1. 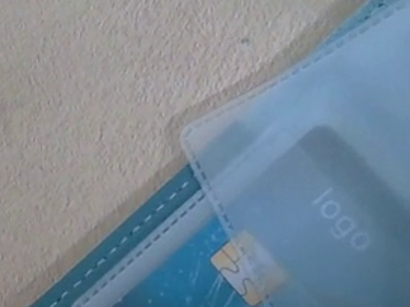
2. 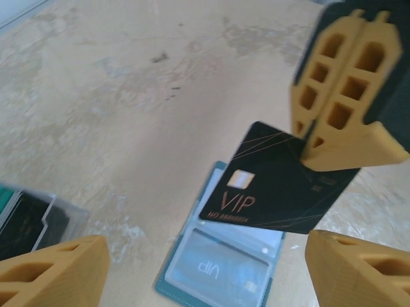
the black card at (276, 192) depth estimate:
12.5 centimeters
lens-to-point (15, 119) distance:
34.0 centimeters
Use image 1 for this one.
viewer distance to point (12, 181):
11.4 centimeters
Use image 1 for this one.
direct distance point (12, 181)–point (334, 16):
6.9 centimeters
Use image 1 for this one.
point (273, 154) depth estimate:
10.7 centimeters
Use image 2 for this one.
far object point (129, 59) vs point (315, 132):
point (129, 59)
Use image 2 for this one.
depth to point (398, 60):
8.4 centimeters
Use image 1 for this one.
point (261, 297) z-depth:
10.5 centimeters
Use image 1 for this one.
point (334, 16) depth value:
11.3 centimeters
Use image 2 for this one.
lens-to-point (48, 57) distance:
40.6 centimeters
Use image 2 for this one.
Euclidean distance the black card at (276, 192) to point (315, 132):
3.4 centimeters
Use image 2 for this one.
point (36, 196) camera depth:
24.0 centimeters
